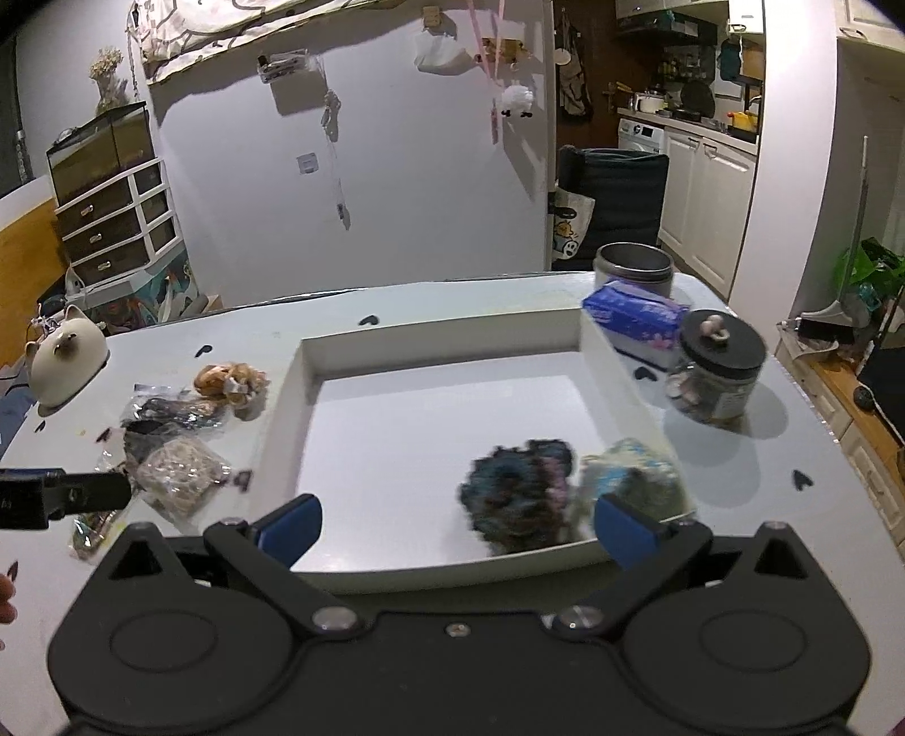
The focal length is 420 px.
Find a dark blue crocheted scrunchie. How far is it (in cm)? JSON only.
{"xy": [518, 487], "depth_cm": 27.9}
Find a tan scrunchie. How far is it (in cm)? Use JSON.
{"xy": [229, 379], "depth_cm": 42.0}
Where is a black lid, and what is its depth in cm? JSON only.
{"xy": [716, 368], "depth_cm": 33.8}
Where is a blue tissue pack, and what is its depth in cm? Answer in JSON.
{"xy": [634, 320], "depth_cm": 43.3}
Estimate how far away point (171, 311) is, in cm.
103.7
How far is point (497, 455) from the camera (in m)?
0.29
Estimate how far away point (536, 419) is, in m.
0.40
